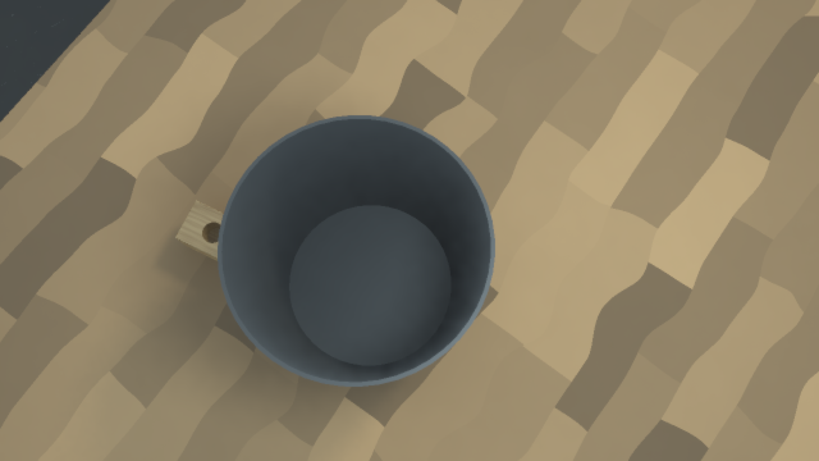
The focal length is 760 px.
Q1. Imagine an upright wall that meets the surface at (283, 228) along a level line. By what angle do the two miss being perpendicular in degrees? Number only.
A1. 81

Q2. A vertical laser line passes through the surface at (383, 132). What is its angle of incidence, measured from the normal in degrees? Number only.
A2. 86

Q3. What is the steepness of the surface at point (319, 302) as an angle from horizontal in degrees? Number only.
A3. 0

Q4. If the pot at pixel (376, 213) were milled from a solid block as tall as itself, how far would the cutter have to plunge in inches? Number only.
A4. 7

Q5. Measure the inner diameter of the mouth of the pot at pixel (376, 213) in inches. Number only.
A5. 8

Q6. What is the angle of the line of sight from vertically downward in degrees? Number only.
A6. 14

